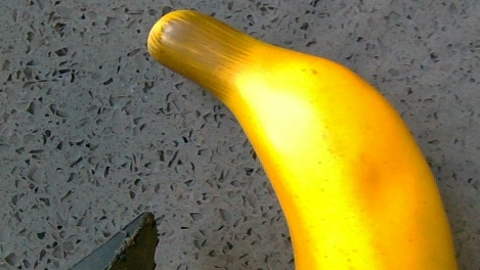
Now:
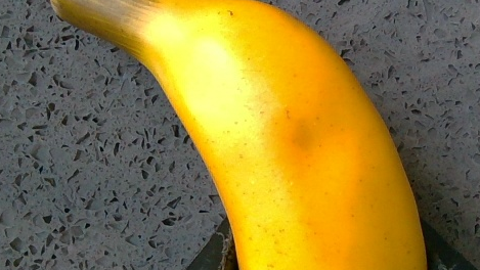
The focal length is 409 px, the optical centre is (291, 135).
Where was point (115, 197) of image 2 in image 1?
[104, 215]
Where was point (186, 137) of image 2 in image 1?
[170, 161]
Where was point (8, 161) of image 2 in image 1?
[6, 182]
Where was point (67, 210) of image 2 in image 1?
[59, 227]
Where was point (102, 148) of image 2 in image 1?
[94, 171]
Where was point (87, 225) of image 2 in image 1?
[78, 241]
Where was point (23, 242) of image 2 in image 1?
[17, 257]
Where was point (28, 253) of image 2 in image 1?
[22, 266]
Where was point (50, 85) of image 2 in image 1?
[47, 113]
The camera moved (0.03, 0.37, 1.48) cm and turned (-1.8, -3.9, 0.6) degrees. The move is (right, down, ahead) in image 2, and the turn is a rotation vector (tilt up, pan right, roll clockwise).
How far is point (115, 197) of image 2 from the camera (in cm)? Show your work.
Same point in image 1: (104, 215)
Lens distortion: small
With the camera's turn undone = (104, 215) rotated by (1.8, 3.9, -0.6) degrees = (138, 201)
Disparity in x = 138 − 115 = 23 px
Pixels from centre = 138 − 291 = -153 px
Depth = (focal length × move right − pixels from centre × move ahead) / disparity = (409 × 0.03 − (-153) × 1.48) / 23 = (12.27 − (-226.44)) / 23 = 238.71 / 23 = 10.4 cm
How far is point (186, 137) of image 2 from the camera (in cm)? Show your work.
Same point in image 1: (170, 161)
Lens distortion: small
With the camera's turn undone = (170, 161) rotated by (1.8, 3.9, -0.6) degrees = (200, 149)
Disparity in x = 200 − 186 = 14 px
Pixels from centre = 200 − 291 = -91 px
Depth = (focal length × move right − pixels from centre × move ahead) / disparity = (409 × 0.03 − (-91) × 1.48) / 14 = (12.27 − (-134.68)) / 14 = 146.95 / 14 = 10.5 cm
